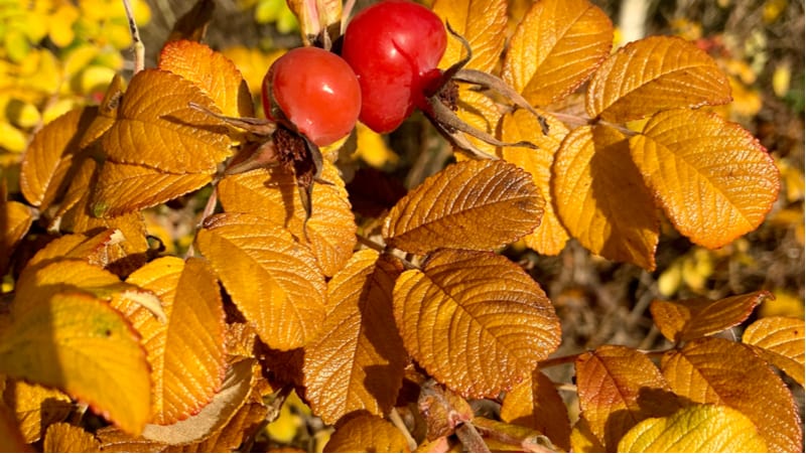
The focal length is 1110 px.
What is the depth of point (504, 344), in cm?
23.8
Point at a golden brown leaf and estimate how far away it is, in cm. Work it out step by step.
Position in the image: (358, 342)
Edges: (336, 421), (374, 252)
Apparent span = √((374 - 336)² + (421 - 252)²) = 173 px
Actual span ≈ 3.9 cm
Depth = focal length × actual span / apparent span = 1110 × 3.9 / 173 = 25.0 cm
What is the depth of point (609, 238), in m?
0.278
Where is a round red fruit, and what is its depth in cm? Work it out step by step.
Position in the image: (312, 94)
Edges: (272, 64), (355, 124)
Apparent span = √((355 - 272)² + (124 - 64)²) = 102 px
Actual span ≈ 2.2 cm
Depth = focal length × actual span / apparent span = 1110 × 2.2 / 102 = 23.9 cm
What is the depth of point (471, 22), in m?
0.285
